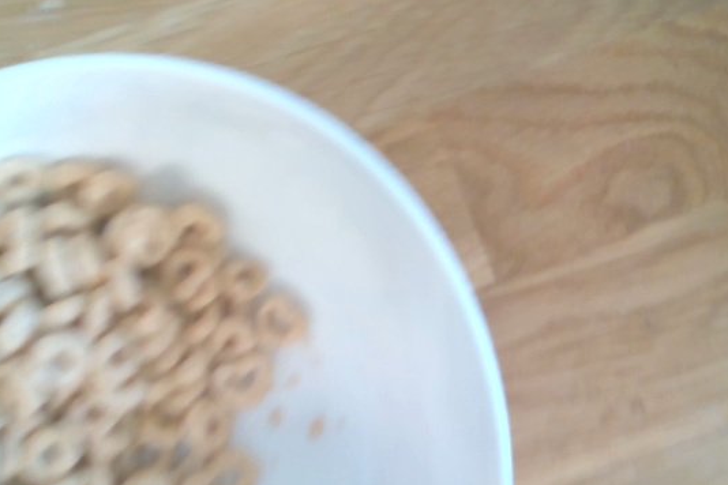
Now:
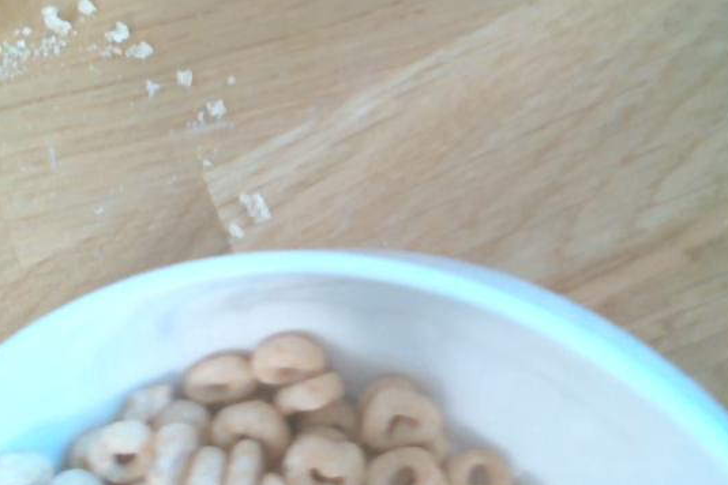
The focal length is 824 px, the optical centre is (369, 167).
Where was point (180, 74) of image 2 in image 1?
out of view
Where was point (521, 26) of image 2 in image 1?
out of view
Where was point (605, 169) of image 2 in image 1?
[340, 85]
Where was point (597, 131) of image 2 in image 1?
[338, 58]
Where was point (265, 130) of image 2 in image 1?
[92, 25]
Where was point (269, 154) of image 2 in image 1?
[92, 44]
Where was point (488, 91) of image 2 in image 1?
[267, 21]
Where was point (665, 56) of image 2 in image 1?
[389, 14]
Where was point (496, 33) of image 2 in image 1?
out of view
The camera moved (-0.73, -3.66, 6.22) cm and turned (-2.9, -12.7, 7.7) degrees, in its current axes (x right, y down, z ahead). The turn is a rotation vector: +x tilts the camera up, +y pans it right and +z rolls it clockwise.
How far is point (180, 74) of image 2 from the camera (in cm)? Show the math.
Match in image 1: out of view, so can't triangulate
Depth by eye: about 18.7 cm
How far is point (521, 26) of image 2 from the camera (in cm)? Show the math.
Match in image 1: out of view, so can't triangulate
Depth by eye: about 16.8 cm
